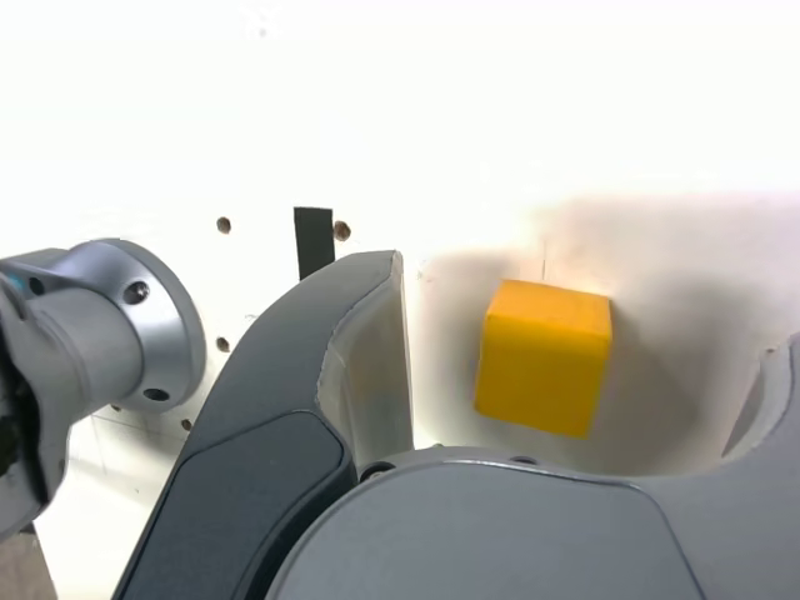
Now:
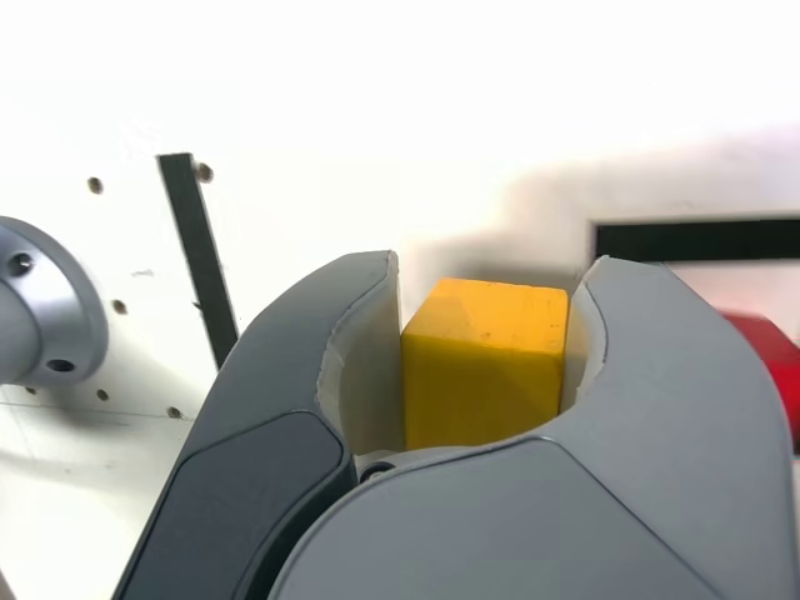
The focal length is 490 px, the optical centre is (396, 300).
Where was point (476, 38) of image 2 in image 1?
[675, 137]
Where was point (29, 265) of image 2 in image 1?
[144, 294]
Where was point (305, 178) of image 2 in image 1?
[450, 251]
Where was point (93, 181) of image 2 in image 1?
[222, 221]
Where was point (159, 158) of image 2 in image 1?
[296, 209]
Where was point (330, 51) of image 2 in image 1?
[505, 129]
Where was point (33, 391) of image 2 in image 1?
[117, 409]
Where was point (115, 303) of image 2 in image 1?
[219, 340]
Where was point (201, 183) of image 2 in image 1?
[337, 239]
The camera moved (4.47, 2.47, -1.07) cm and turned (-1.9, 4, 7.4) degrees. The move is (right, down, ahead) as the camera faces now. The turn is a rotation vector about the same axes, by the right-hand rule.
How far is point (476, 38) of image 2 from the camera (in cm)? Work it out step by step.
Match in image 1: (675, 137)
Lens distortion: small
Without the rotation = (675, 137) rotated by (1.9, -4, -7.4) degrees = (611, 93)
Parallax in x = 611 - 476 = 135 px
Pixels from centre = 611 - 396 = 215 px
Depth = (focal length * move right - pixels from centre * move ahead) / parallax = (490 * 4.47 - 215 * (-1.07)) / 135 = (2190.3 - (-230.05)) / 135 = 2420.35 / 135 = 17.9 cm
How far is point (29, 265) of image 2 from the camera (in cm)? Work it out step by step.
Match in image 1: (144, 294)
Lens distortion: small
Without the rotation = (144, 294) rotated by (1.9, -4, -7.4) degrees = (100, 313)
Parallax in x = 100 - 29 = 71 px
Pixels from centre = 100 - 396 = -296 px
Depth = (focal length * move right - pixels from centre * move ahead) / parallax = (490 * 4.47 - (-296) * (-1.07)) / 71 = (2190.3 - 316.72) / 71 = 1873.58 / 71 = 26.4 cm
